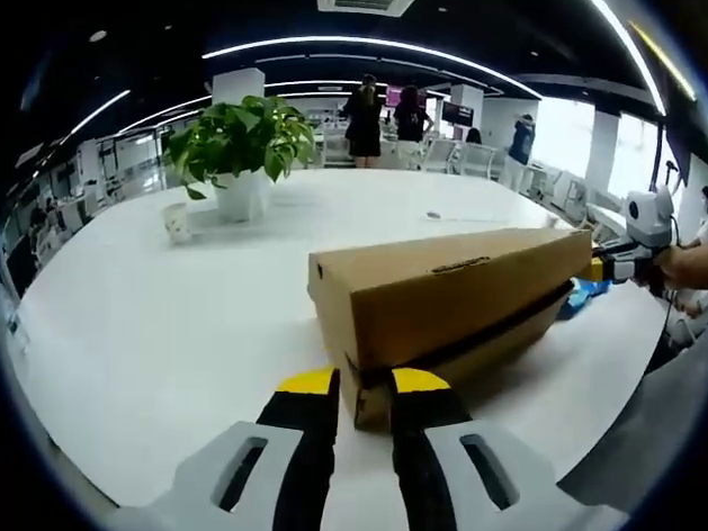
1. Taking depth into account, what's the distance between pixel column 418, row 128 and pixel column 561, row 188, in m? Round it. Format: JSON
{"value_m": 3.5}
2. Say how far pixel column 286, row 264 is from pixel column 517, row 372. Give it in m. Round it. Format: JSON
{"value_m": 0.4}
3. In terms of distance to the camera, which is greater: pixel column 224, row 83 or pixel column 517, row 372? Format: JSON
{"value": "pixel column 224, row 83"}
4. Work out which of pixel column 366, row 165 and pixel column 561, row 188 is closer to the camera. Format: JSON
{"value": "pixel column 366, row 165"}
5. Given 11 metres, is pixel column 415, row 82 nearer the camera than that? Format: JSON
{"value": true}
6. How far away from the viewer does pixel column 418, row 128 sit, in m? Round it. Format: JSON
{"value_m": 2.5}
